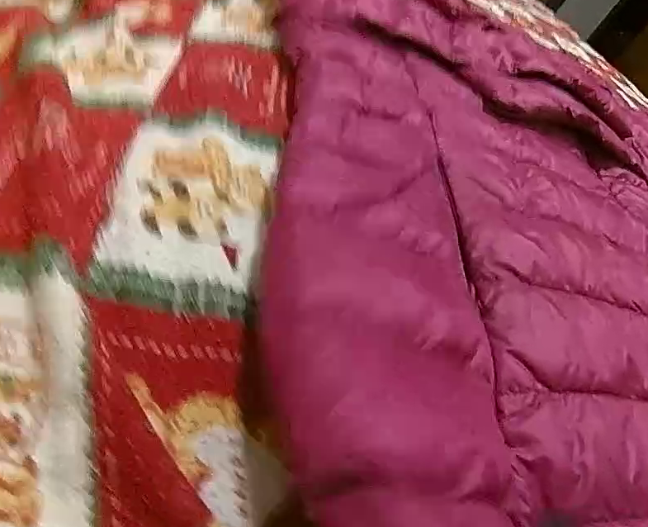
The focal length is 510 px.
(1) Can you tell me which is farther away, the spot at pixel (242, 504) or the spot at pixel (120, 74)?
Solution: The spot at pixel (120, 74)
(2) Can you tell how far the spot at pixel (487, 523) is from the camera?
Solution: 0.099m
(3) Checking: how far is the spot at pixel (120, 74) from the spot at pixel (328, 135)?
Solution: 0.106m
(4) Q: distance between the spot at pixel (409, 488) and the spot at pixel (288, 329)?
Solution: 0.051m
